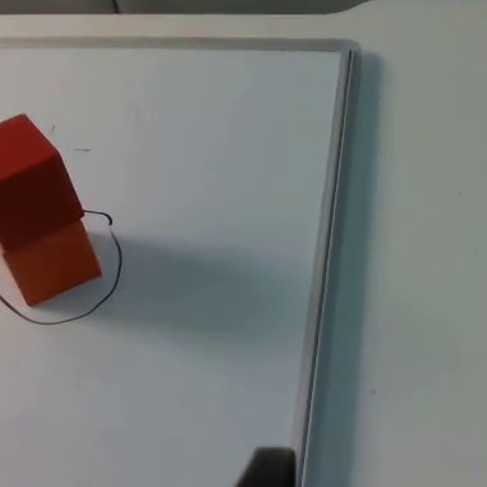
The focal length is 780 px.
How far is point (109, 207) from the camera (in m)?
0.55
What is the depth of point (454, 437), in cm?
42.3
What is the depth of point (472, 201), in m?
0.54
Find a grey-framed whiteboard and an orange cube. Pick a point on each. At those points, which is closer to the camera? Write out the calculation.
Grey-framed whiteboard: at (85, 445), depth ≈ 42.9 cm
Orange cube: at (59, 261), depth ≈ 47.7 cm
Comparison: 42.9 < 47.7
Closer to the camera: grey-framed whiteboard
